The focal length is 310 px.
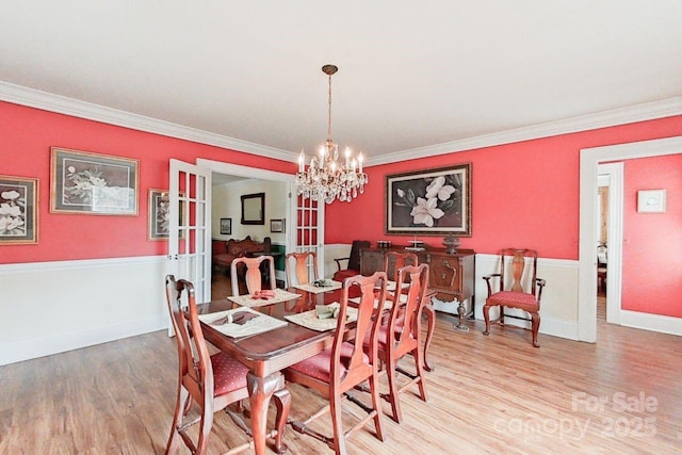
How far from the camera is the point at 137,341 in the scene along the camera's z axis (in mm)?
3291

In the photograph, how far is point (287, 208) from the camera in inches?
201

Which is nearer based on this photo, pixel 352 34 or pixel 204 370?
pixel 204 370

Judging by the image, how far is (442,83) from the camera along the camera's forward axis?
2582 mm

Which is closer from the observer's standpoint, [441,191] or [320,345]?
[320,345]

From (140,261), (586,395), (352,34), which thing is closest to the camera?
(352,34)

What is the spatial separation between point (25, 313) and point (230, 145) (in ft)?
9.05

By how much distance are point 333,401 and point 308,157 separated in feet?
14.1

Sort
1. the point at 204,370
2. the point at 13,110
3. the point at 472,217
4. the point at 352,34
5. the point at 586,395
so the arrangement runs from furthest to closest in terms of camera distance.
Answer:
the point at 472,217 → the point at 13,110 → the point at 586,395 → the point at 352,34 → the point at 204,370

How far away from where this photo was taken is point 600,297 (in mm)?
5043

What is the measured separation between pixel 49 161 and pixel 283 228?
4.06m

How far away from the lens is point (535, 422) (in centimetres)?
201

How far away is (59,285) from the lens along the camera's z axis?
300 cm

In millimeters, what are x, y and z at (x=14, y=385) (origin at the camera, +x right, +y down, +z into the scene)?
(-2506, 1210, 2402)

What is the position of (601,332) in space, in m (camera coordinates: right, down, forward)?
(3.06, 1.24, 3.67)

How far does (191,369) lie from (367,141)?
348cm

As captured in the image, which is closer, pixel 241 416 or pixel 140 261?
pixel 241 416

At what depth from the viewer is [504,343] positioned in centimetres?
330

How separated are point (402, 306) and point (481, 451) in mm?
919

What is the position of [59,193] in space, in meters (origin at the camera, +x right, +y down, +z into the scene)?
(-2.70, -0.33, 3.00)

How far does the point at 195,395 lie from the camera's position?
1.57 metres

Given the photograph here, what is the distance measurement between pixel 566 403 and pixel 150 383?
10.2 feet

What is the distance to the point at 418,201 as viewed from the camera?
4723 mm
